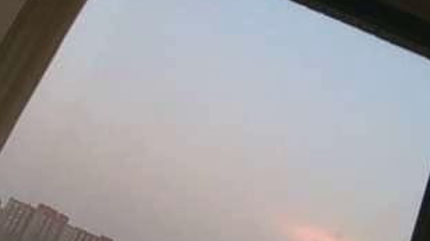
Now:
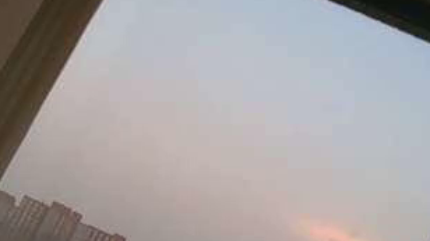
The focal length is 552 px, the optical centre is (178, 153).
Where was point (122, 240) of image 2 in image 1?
out of view
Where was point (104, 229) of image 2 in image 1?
[90, 231]
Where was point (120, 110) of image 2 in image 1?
[104, 115]
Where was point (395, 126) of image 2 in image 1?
[375, 129]
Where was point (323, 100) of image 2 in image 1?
[304, 105]
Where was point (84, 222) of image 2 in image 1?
[71, 224]
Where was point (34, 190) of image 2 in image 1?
[19, 192]
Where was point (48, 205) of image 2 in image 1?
[34, 207]
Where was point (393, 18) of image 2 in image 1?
[371, 25]
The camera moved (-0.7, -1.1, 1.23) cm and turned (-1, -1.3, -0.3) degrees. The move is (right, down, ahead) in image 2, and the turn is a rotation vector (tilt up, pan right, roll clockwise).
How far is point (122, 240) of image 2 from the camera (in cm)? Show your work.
Match in image 1: out of view, so can't triangulate
Estimated depth ≈ 95.6 cm
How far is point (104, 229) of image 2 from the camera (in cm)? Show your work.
Match in image 1: (90, 231)
Lens distortion: small
Corrected for the turn = (90, 231) rotated by (1, 1.3, 0.3) degrees = (103, 221)
Shift in y = 221 − 229 = -8 px, too small to triangulate
Estimated depth ≈ 95.8 cm
